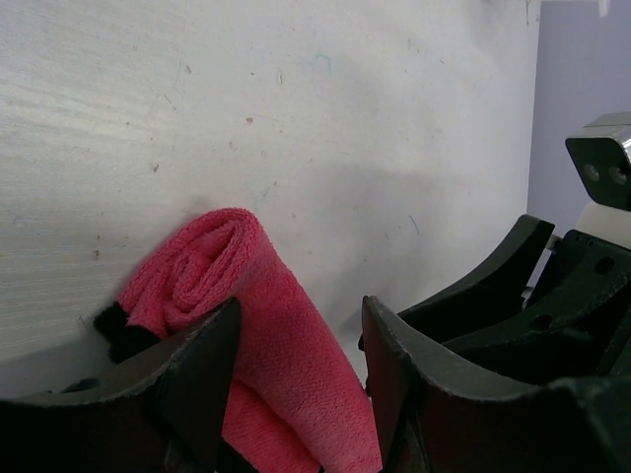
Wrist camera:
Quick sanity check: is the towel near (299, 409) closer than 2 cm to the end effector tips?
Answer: No
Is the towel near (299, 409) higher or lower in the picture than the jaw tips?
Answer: Lower
